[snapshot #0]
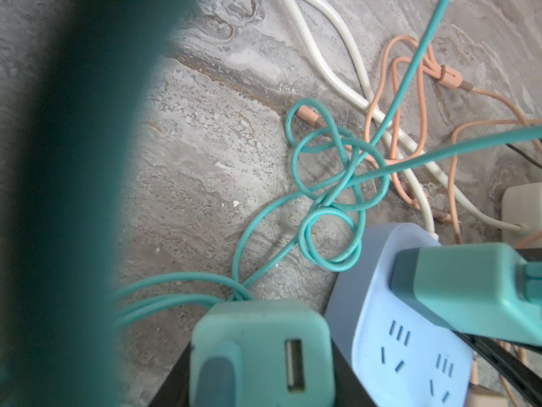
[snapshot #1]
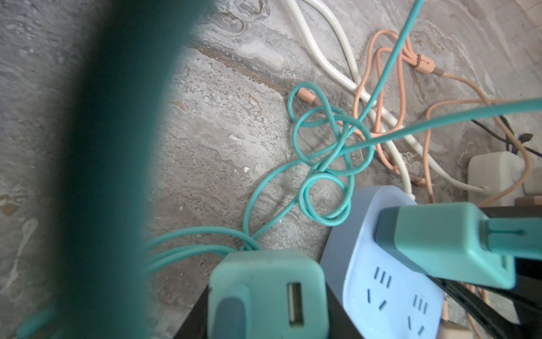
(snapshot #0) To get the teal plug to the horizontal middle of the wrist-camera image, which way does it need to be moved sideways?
left
